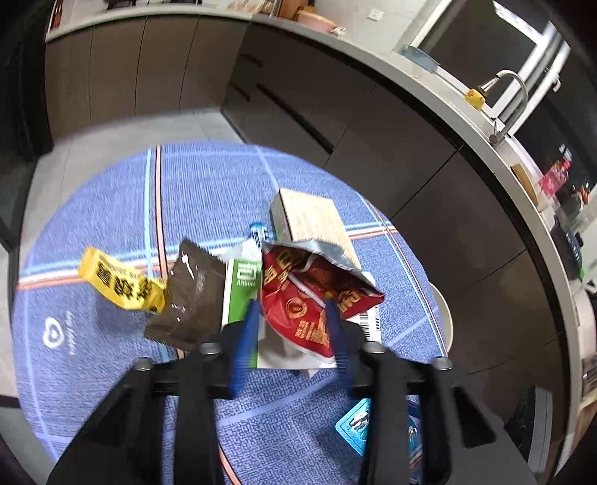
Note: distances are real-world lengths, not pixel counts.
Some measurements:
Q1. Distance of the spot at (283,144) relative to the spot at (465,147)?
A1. ~81.0 cm

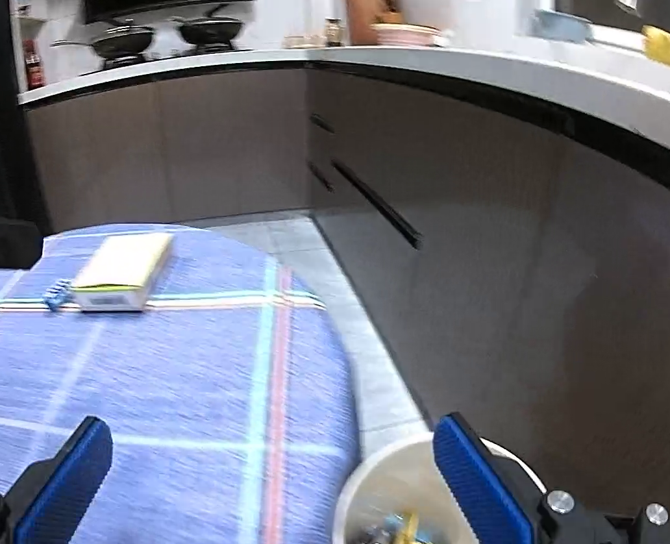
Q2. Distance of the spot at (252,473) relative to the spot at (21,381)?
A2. ~21.3 cm

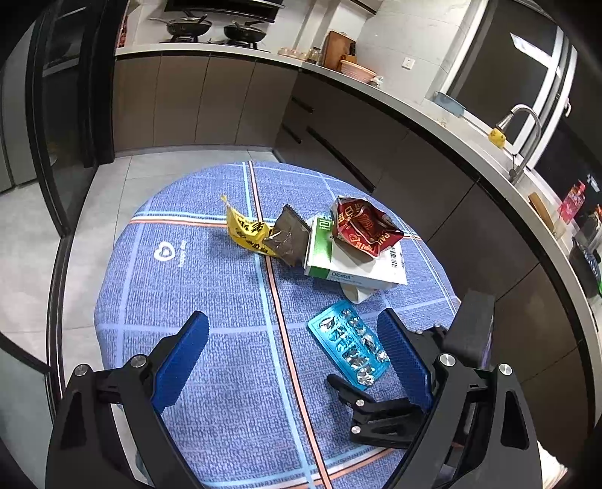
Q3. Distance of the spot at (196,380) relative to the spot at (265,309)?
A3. ~10.6 cm

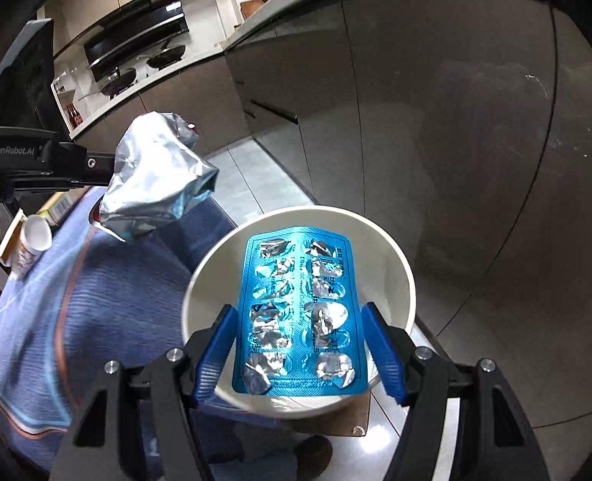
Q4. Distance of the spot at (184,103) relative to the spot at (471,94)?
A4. ~165.6 cm

